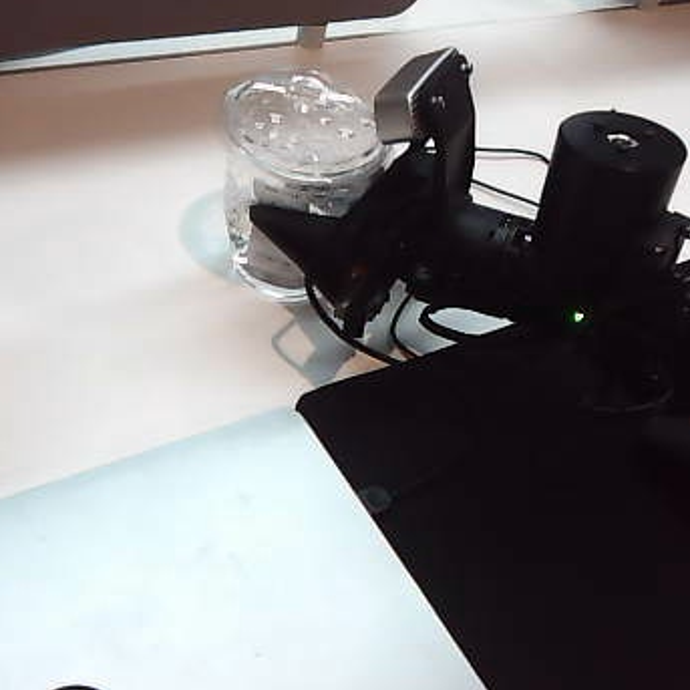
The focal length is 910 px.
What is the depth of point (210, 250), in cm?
58.0
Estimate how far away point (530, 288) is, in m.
0.487
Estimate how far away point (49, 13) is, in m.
0.628
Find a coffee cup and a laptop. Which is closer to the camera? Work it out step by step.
Coffee cup: at (286, 171), depth ≈ 48.1 cm
Laptop: at (95, 684), depth ≈ 36.7 cm
Compare the depths: 36.7 < 48.1
Closer to the camera: laptop
